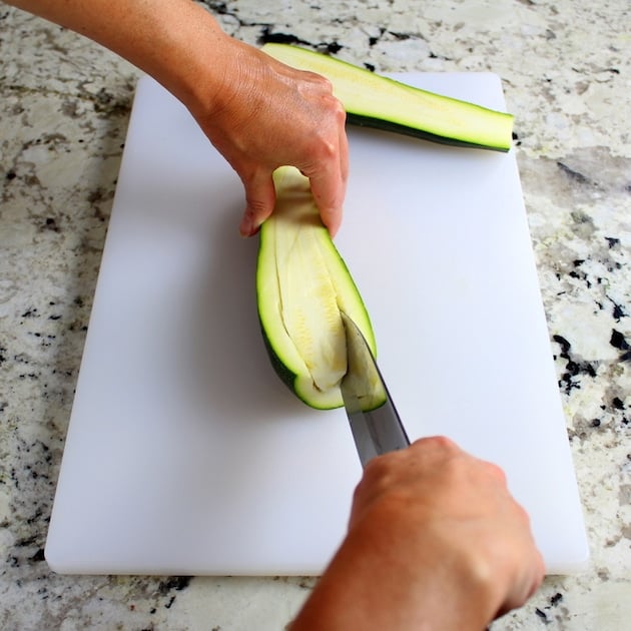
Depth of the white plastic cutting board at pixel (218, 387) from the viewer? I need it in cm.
77
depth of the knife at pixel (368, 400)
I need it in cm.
71
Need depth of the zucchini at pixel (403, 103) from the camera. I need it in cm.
87
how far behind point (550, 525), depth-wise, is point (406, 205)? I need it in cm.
12
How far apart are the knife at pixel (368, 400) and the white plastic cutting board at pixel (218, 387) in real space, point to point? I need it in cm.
11
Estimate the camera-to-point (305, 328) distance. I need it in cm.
76
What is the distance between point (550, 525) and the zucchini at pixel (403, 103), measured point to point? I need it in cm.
32
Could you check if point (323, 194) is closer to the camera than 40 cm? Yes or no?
no
